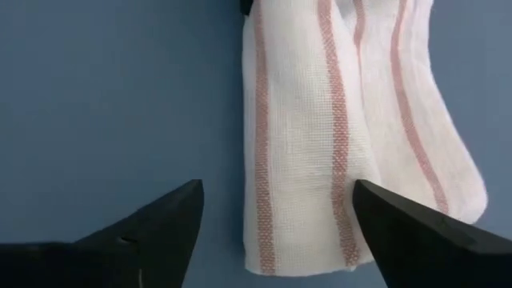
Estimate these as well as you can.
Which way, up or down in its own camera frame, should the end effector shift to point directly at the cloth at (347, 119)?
Up.

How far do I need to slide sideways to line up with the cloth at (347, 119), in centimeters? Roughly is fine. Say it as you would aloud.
Three centimetres to the right.

